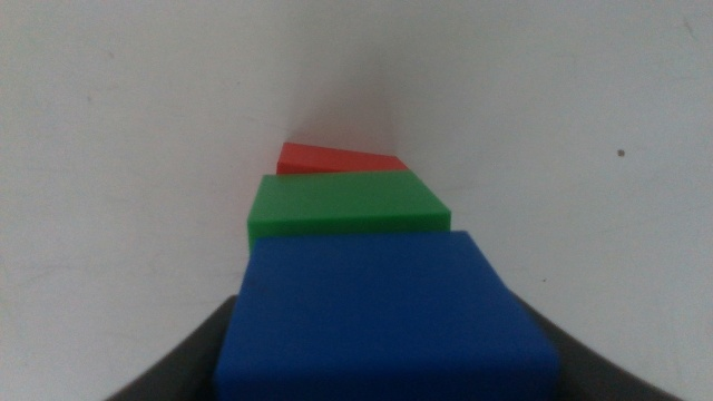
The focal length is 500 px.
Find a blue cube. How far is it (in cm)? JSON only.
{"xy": [380, 316], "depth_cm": 10.3}
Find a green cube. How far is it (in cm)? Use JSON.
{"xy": [374, 201], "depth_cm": 16.9}
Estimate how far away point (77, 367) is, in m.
0.233
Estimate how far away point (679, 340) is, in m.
0.259
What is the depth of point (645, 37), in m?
0.224
